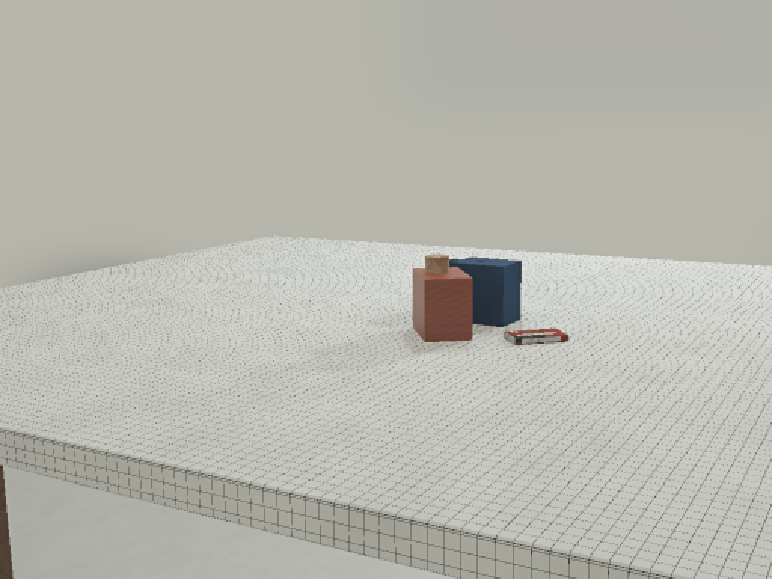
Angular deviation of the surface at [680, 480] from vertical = 90°
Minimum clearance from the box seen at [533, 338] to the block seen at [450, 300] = 31 mm
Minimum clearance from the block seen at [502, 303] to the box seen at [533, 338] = 44 mm
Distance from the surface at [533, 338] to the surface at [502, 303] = 79 mm
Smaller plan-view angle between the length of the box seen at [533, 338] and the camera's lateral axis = 13°
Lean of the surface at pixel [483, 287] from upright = 0°
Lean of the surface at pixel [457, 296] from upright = 0°
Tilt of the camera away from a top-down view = 80°
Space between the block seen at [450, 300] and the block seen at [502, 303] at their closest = 13 mm
